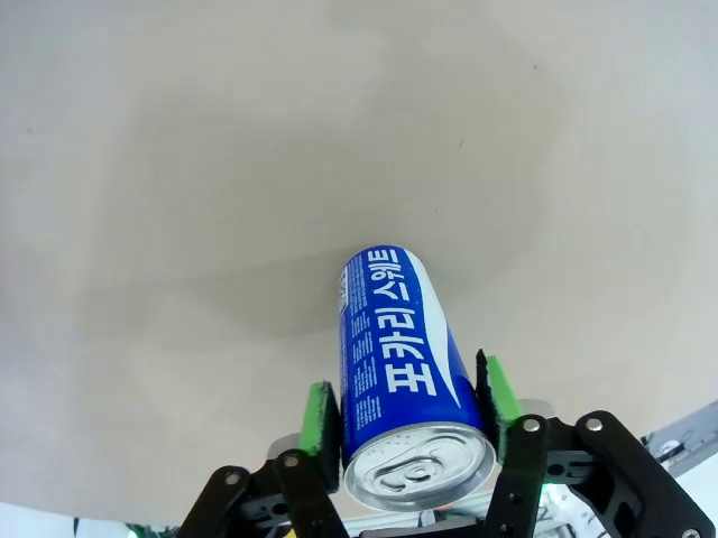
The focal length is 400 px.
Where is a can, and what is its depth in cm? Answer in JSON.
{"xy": [417, 451], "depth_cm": 10.7}
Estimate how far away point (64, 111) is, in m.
0.17
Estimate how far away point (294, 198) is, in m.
0.21
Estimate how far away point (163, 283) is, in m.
0.23
